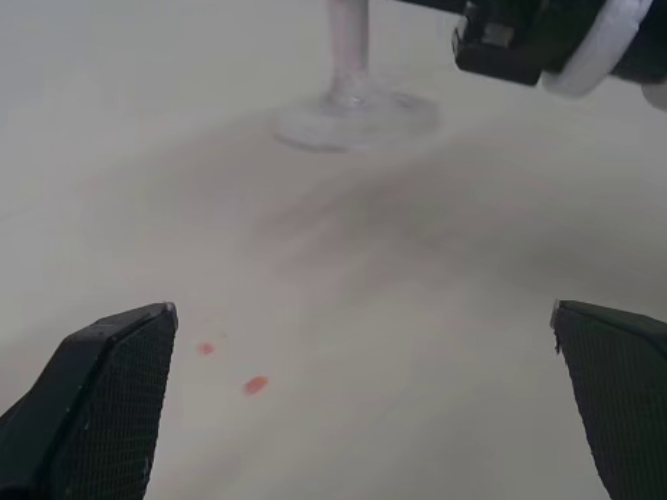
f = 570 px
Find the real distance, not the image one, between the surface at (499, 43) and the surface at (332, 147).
roughly 7.6 in
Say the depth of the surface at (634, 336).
roughly 3.1 in
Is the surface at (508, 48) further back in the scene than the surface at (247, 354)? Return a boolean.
false
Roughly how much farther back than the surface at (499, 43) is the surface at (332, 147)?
roughly 7.4 in
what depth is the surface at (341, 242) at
roughly 11.3 in
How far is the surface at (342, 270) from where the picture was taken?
roughly 10.6 in
